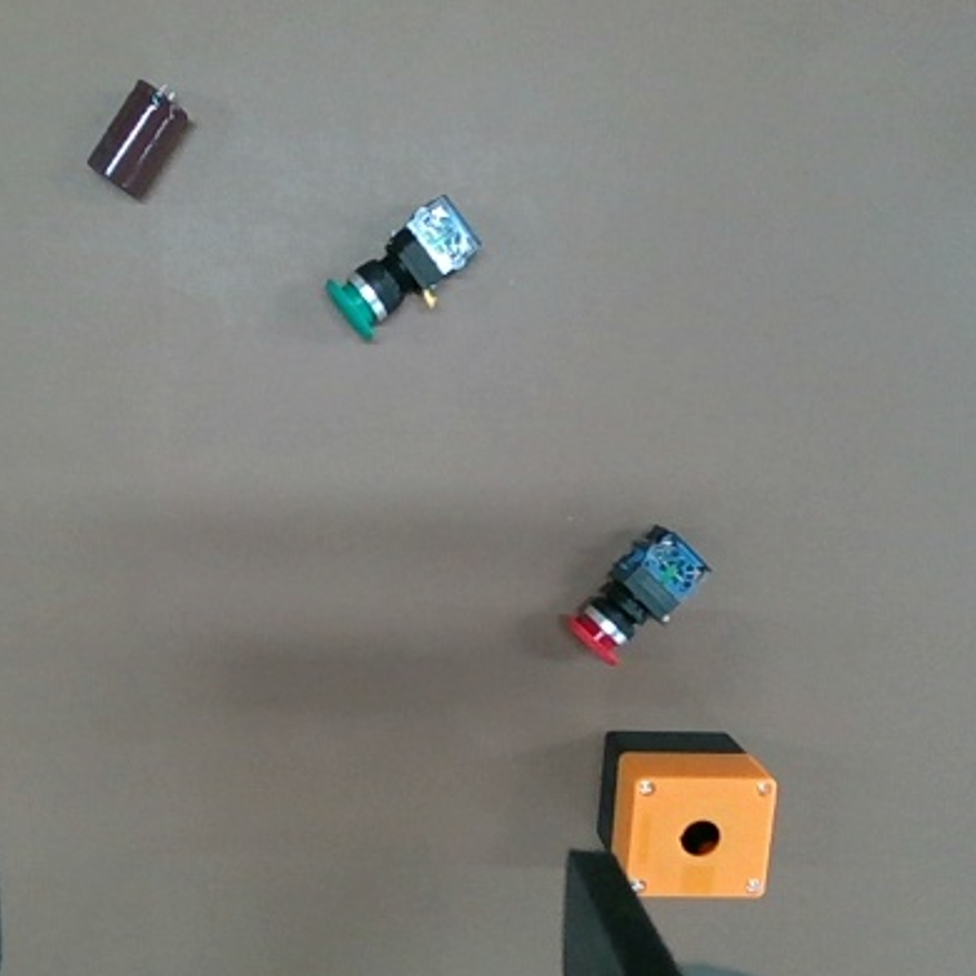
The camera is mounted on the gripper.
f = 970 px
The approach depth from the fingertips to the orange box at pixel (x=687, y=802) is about 0.338 m.
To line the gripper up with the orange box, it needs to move 0.194 m right.
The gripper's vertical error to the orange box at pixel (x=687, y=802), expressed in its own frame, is 0.133 m down.
